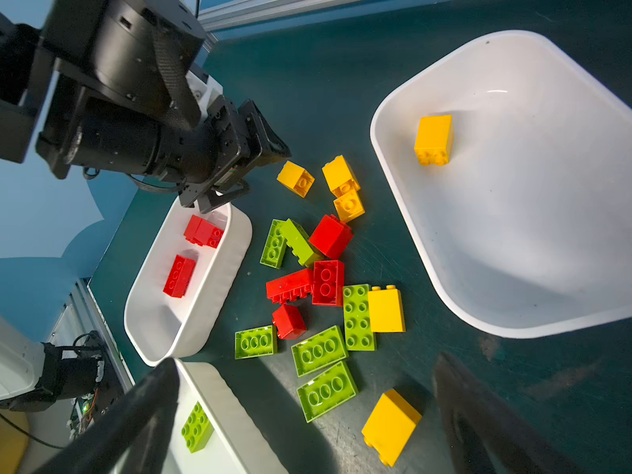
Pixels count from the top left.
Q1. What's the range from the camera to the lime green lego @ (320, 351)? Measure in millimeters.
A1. 304mm

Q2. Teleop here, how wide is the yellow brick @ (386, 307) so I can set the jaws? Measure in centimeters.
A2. 3.3cm

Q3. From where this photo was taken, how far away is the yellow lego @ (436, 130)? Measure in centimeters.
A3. 28.7cm

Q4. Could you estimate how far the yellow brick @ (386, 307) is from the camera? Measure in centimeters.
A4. 27.4cm

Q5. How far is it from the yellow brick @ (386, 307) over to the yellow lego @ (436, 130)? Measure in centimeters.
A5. 18.4cm

